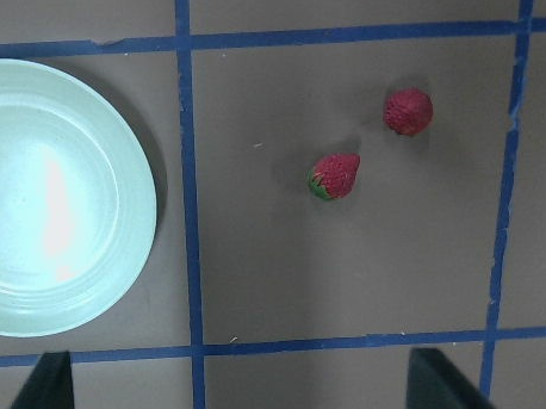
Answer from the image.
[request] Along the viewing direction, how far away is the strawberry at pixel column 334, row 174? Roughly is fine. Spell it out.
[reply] fifteen inches
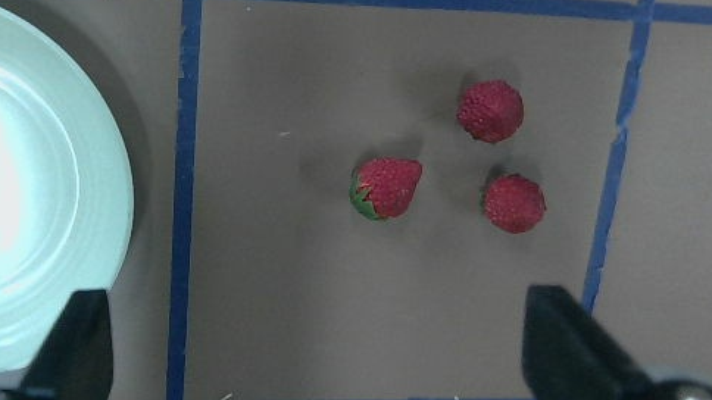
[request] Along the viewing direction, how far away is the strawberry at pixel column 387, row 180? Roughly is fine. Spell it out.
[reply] fourteen inches
